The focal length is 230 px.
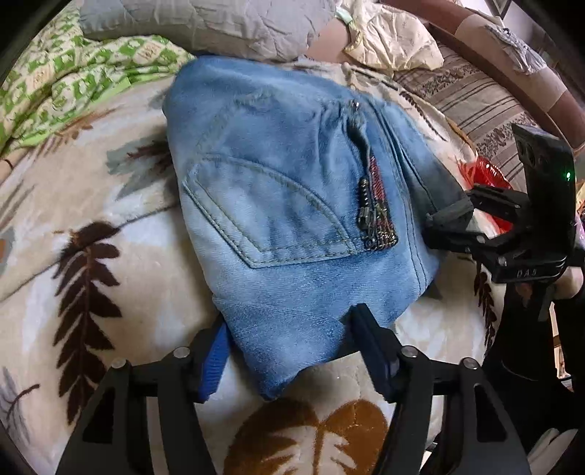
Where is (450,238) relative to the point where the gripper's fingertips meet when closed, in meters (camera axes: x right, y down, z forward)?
(0.122, -0.045, 0.010)

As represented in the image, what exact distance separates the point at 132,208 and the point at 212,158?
0.075 metres

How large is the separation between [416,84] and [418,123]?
29.3 cm

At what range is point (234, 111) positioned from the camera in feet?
0.356

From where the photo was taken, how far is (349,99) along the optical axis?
0.153m

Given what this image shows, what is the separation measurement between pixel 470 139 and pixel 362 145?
0.497 meters

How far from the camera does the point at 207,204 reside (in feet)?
0.330

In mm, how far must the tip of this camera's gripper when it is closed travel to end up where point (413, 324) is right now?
93

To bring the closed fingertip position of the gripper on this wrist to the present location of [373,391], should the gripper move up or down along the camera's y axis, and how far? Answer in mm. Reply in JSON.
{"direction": "down", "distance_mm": 52}

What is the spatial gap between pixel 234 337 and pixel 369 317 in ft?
0.207

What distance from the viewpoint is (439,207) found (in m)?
0.158

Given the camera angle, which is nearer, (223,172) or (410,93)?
(223,172)

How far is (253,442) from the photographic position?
84 millimetres

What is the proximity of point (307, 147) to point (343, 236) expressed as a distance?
0.168 ft

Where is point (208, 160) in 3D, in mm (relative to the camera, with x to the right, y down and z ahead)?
(-43, -46, 104)

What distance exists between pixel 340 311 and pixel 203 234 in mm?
74

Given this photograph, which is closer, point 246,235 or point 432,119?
point 246,235

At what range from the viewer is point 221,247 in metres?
0.097

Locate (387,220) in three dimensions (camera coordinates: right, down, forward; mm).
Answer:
(55, -18, 119)

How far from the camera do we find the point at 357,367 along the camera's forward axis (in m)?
0.118

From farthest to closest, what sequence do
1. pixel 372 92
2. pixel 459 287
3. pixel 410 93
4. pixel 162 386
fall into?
pixel 410 93, pixel 372 92, pixel 459 287, pixel 162 386

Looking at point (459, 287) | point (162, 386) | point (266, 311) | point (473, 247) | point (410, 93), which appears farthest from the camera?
point (410, 93)

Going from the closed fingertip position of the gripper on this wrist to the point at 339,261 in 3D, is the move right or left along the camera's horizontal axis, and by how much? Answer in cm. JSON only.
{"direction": "right", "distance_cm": 2.3}

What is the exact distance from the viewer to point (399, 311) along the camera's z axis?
5.02 inches

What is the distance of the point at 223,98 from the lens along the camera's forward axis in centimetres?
11.0

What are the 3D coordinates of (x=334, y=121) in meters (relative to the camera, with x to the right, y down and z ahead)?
(0.027, -0.082, 0.122)

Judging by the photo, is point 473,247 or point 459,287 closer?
point 473,247
